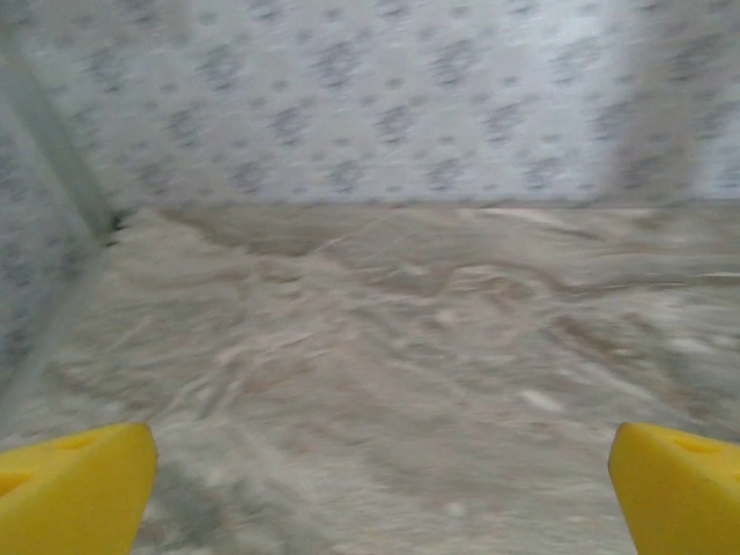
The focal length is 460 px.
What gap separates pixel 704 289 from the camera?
0.449 meters

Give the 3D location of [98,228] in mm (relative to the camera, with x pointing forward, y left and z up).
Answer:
(569, 350, 63)

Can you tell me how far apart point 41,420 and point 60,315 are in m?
0.129

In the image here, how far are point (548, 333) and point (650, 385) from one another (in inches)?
3.58

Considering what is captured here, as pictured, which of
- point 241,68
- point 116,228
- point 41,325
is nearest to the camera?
point 241,68

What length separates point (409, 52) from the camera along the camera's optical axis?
439 mm

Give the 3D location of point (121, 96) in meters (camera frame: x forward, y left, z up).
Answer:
(0.474, 0.268, 0.192)

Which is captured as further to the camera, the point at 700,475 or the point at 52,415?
the point at 52,415

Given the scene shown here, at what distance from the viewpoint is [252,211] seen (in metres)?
0.556

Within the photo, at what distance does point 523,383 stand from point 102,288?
429mm

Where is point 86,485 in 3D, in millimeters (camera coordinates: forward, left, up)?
(74, 48, -34)

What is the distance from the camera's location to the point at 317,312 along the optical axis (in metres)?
0.443

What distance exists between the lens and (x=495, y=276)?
469mm

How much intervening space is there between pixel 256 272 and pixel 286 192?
0.125m

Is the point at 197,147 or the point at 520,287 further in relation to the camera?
the point at 197,147

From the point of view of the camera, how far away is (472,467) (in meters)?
0.337

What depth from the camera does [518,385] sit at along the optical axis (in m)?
0.383

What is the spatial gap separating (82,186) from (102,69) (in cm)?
15.0

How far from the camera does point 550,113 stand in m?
0.482

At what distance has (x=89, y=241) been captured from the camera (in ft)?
1.841

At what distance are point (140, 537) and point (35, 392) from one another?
17.5 cm

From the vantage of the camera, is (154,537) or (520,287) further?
(520,287)

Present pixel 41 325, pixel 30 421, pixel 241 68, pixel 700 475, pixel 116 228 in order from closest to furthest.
pixel 700 475 < pixel 30 421 < pixel 241 68 < pixel 41 325 < pixel 116 228
